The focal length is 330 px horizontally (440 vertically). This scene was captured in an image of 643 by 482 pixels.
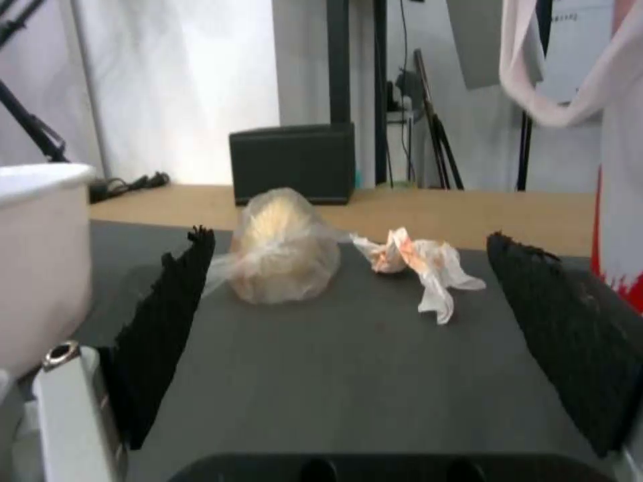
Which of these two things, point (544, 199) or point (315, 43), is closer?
point (544, 199)

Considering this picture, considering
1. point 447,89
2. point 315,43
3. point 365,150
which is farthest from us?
point 447,89

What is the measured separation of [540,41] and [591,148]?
1.517m

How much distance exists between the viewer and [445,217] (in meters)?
0.456

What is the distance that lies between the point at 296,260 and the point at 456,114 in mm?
2604

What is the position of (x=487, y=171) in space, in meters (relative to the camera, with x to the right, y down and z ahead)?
(1.290, -0.413, 2.543)

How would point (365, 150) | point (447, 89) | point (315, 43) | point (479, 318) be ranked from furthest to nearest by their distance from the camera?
point (447, 89), point (365, 150), point (315, 43), point (479, 318)

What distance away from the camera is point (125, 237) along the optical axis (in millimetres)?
447

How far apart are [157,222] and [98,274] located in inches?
6.86

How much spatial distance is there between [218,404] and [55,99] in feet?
3.266

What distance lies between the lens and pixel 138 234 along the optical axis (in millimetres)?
457

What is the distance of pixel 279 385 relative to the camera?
0.196 m

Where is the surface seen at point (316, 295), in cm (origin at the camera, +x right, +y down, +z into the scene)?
(-0.5, 3.5, 27.8)

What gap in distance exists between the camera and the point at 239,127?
28.36 inches

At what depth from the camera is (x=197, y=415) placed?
0.180 metres

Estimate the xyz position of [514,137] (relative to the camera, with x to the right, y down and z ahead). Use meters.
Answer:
(1.428, -0.582, 2.426)

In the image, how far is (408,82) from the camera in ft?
7.283

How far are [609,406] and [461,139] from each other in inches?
108.66

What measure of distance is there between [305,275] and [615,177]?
0.200m

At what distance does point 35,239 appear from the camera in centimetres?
20.5

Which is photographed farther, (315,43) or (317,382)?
(315,43)

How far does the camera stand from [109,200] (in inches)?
26.58

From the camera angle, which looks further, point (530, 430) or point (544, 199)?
point (544, 199)
